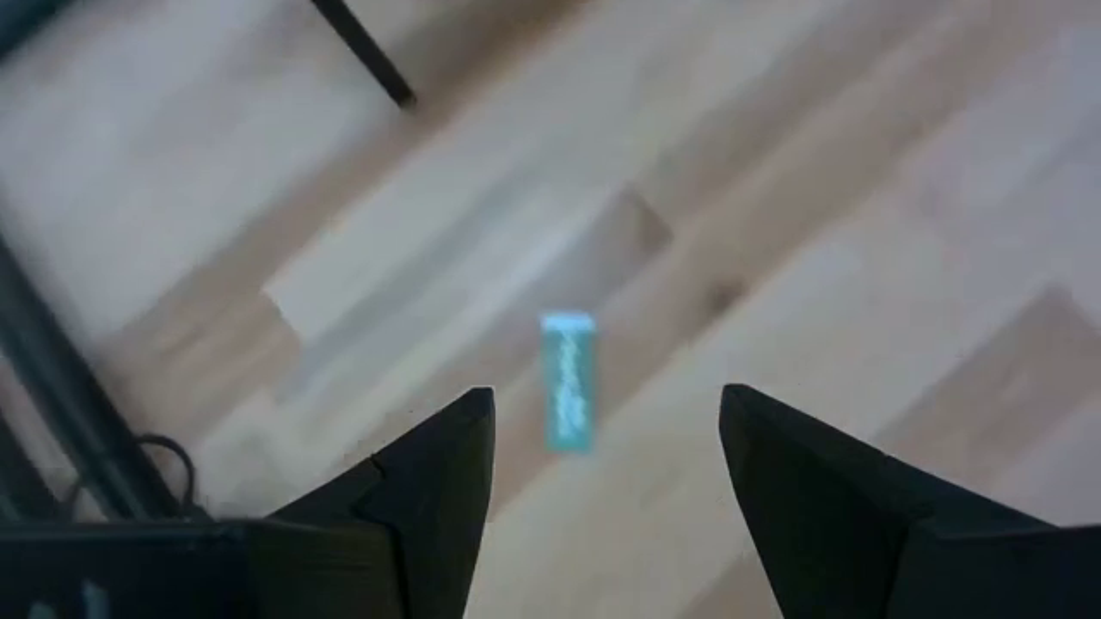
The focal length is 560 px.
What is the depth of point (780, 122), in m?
0.287
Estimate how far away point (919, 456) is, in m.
0.259
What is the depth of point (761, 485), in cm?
8.9
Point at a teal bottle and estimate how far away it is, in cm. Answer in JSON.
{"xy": [568, 382], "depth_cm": 27.4}
